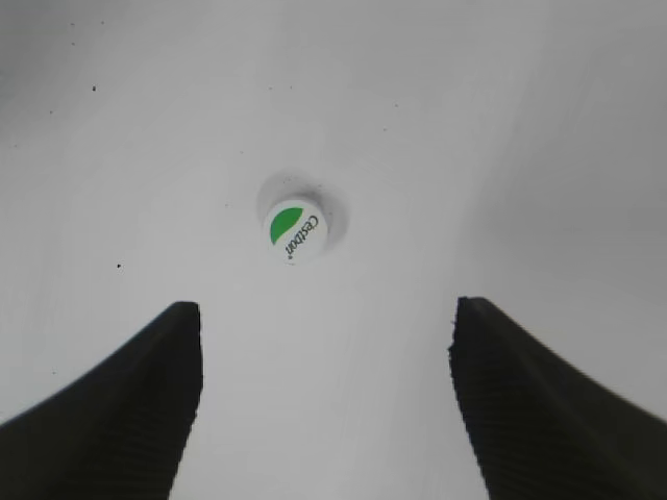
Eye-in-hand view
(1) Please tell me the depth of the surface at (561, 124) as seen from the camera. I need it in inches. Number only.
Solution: 9
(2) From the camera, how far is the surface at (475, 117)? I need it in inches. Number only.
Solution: 9
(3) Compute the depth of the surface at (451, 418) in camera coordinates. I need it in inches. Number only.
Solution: 11
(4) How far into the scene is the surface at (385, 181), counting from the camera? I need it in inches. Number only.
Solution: 10
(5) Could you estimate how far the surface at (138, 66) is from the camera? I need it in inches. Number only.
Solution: 9
